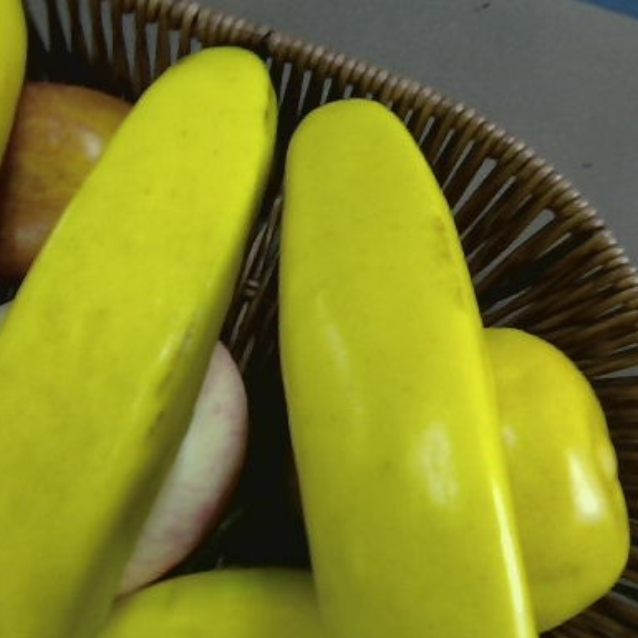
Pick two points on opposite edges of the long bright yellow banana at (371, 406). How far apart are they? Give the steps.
Physical span ≈ 3.7 cm
Edge pixels: (290, 421), (492, 385)
Span in pixels = √((492 − 290)² + (421 − 385)²) = 205 px
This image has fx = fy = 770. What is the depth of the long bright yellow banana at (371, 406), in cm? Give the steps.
Depth = focal length × physical span ÷ span in pixels = 770 × 3.7 ÷ 205 = 13.9 cm
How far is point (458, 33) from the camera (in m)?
0.26
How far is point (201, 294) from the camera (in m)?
0.15
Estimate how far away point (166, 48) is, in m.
0.22
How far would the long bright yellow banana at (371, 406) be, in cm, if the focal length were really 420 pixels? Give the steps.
Depth = focal length × physical span ÷ span in pixels = 420 × 3.7 ÷ 205 = 7.6 cm
